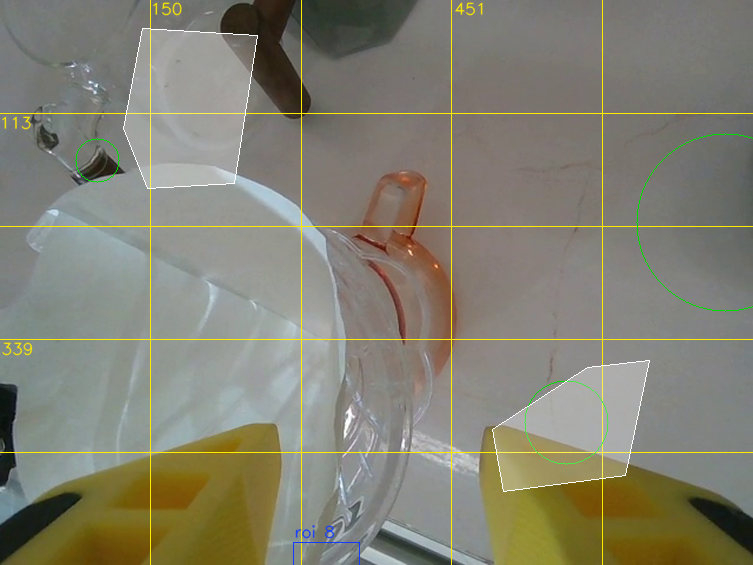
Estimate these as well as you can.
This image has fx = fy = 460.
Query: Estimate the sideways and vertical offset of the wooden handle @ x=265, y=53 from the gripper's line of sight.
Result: Shift it 0.05 metres to the left and 0.07 metres up.
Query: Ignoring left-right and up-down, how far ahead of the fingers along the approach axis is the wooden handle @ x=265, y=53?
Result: Still 0.16 metres.
